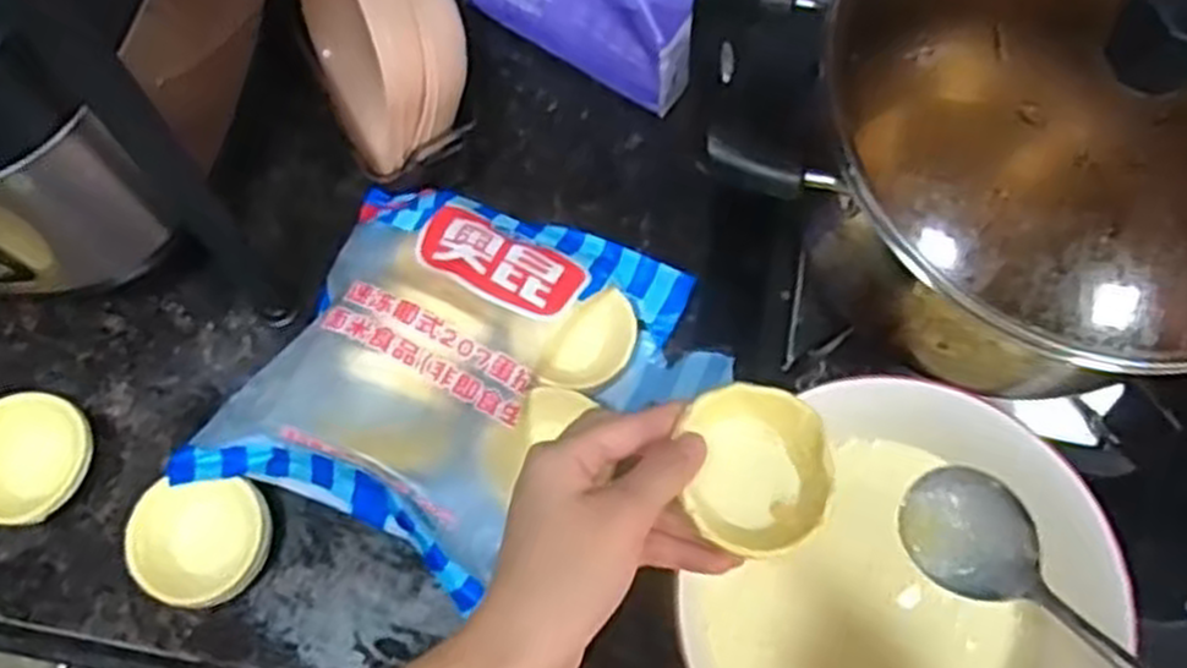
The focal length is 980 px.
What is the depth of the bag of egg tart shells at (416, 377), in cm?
52.6
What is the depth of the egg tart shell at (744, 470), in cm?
40.5
